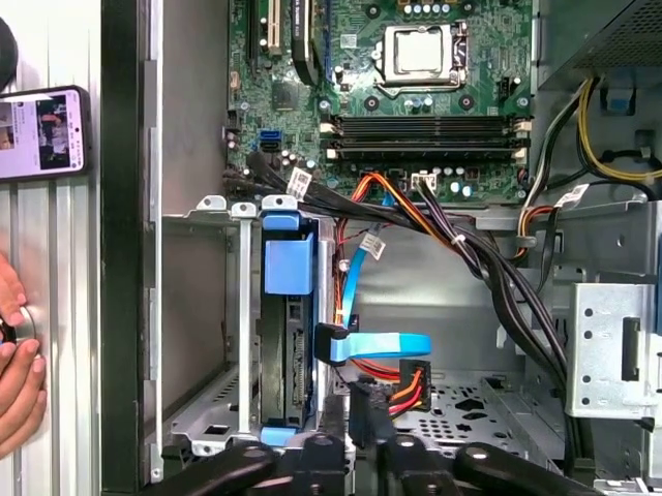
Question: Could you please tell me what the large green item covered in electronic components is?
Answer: It is a computer motherboard.

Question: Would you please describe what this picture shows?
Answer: The picture shows the inside of an open computer case with a green circuit board, bundles of cables and a blue-tabbed drive holder, with black gripper parts at the bottom and a phone and a person's hand at the left.

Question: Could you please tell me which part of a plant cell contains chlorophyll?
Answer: The chloroplast.

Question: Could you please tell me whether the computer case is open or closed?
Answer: It is open.

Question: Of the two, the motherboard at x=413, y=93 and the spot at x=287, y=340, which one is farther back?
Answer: motherboard

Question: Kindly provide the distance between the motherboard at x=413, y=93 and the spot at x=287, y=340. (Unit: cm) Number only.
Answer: 22.8

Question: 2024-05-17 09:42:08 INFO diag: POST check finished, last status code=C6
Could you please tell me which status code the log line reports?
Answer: The log line reports status code C6.

